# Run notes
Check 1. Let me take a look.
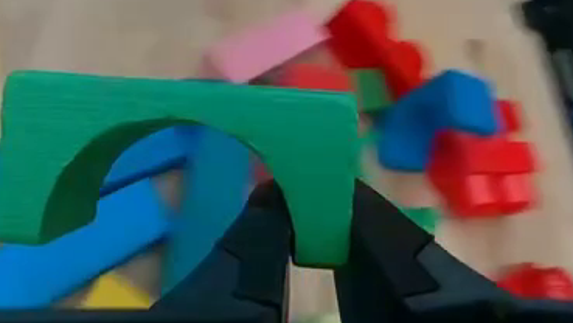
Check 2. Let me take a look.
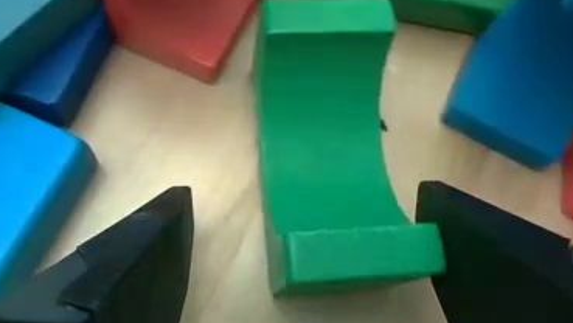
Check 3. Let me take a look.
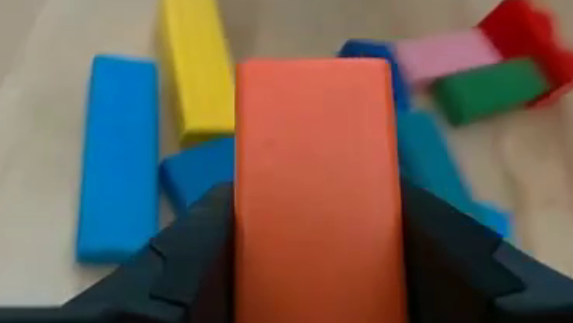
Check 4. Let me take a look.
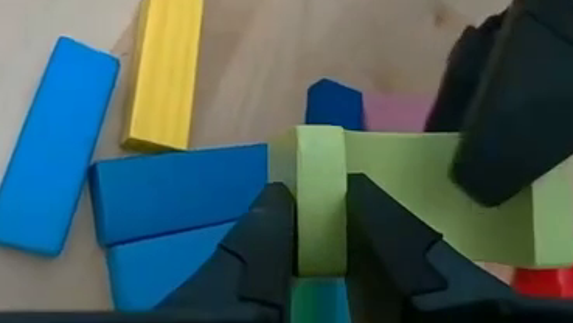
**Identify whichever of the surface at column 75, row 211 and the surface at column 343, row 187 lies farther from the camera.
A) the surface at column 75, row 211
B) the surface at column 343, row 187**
A)

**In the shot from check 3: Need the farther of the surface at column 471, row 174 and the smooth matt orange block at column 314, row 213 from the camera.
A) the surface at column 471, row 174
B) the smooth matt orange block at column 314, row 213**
A)

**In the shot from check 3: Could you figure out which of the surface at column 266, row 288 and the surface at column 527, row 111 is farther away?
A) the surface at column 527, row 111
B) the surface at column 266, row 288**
A)

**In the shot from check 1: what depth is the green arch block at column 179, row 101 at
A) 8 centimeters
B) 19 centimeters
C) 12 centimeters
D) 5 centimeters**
A)

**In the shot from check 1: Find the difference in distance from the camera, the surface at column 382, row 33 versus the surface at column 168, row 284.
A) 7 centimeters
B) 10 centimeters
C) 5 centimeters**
B)

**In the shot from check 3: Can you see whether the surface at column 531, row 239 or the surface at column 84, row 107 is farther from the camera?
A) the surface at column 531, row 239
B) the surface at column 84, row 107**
A)

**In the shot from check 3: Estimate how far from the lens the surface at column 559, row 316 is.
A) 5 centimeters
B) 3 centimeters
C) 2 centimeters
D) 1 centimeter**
A)

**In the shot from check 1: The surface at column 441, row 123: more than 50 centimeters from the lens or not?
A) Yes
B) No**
B)

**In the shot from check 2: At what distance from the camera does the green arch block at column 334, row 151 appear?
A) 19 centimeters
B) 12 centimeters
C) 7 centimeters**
B)

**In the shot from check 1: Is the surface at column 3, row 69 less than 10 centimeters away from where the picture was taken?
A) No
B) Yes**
A)

